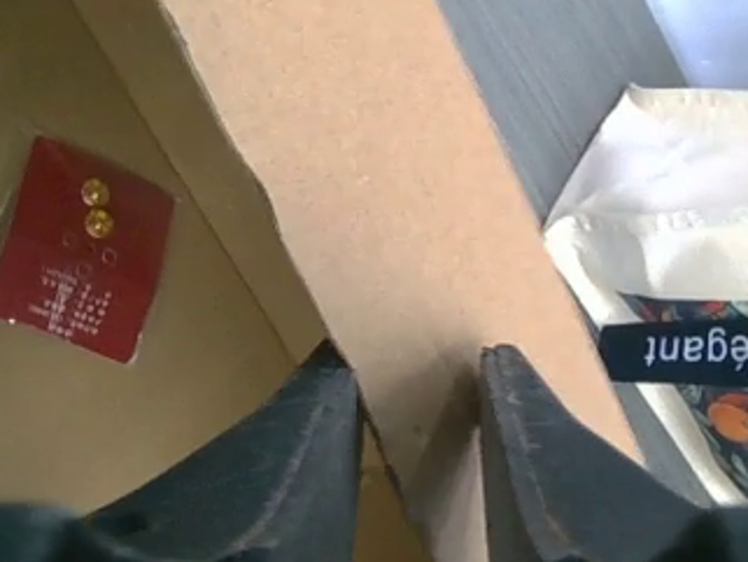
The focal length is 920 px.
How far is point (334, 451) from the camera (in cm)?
10.7
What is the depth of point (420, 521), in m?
0.142
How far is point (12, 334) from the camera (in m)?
0.306
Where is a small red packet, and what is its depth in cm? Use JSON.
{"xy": [75, 276], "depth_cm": 32.0}
